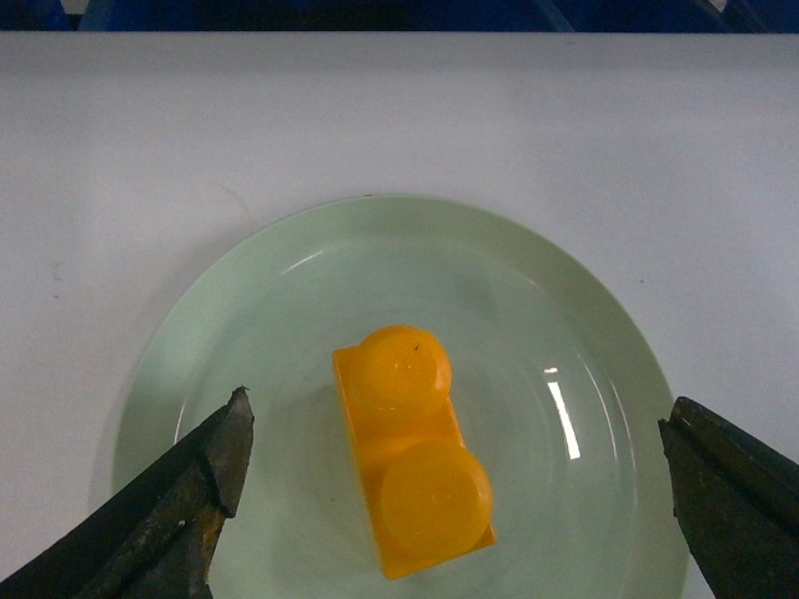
I'm curious how wide the yellow block is. Tell me briefly.
Answer:
Roughly 2.8 centimeters.
Next: overall length of the yellow block. Tell me briefly.
Answer:
Estimated 5.6 centimeters.
